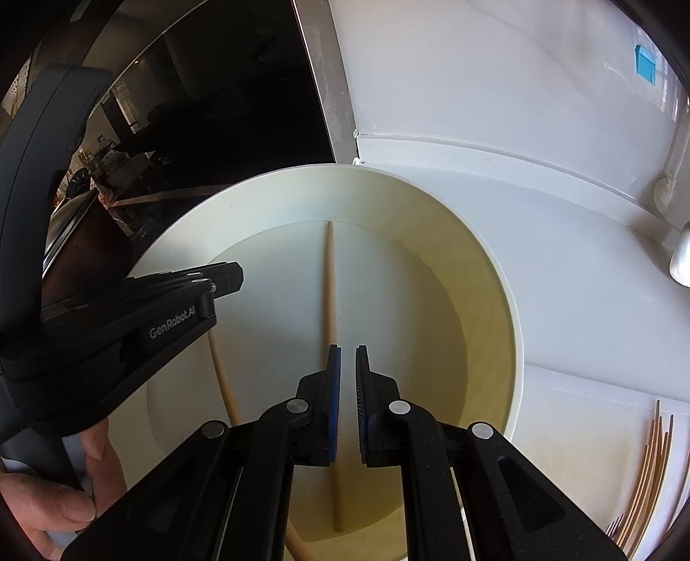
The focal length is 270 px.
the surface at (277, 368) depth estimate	0.171m
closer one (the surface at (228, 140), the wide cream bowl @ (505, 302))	The wide cream bowl @ (505, 302)
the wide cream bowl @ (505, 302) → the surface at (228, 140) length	0.369m
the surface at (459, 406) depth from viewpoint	0.136m
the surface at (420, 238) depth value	0.187m
